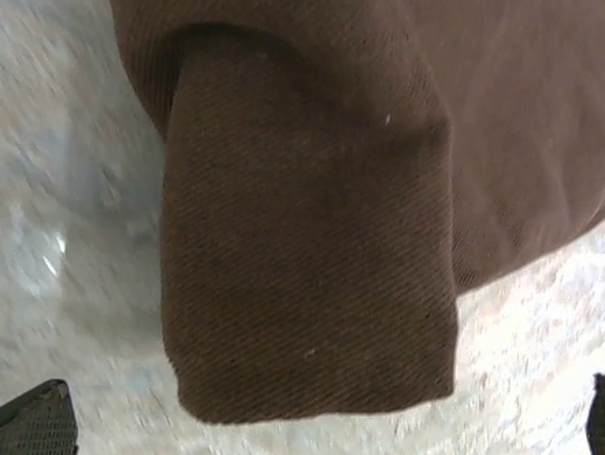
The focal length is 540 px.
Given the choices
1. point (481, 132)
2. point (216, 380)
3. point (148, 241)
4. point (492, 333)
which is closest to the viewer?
point (216, 380)

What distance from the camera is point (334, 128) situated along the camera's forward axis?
0.126 meters

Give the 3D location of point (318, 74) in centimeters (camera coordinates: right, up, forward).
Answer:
(0.4, 3.5, 12.3)

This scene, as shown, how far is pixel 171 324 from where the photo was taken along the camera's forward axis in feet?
0.395

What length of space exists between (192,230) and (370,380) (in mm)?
52

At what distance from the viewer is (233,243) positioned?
4.74 inches

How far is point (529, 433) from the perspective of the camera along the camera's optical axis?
30.5 cm

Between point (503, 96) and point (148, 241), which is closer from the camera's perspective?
point (148, 241)

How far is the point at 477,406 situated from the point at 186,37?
22.5cm

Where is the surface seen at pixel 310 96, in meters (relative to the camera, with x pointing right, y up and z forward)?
(0.002, 0.031, 0.125)

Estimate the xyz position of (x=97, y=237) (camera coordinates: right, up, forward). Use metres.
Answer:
(-0.052, -0.003, 0.139)

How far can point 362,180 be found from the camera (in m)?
0.126

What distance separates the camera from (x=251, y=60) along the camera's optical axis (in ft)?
0.404

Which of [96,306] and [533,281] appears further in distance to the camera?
[533,281]

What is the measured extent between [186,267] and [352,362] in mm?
43

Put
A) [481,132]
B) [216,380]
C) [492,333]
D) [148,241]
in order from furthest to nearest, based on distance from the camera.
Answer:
[492,333]
[481,132]
[148,241]
[216,380]

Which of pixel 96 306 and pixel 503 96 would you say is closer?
pixel 96 306

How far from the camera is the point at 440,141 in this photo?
0.132 m

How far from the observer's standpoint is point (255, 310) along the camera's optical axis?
120mm

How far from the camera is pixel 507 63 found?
221 millimetres

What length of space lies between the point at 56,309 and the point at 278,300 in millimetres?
58

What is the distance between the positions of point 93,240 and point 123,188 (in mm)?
15

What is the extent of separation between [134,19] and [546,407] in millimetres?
309
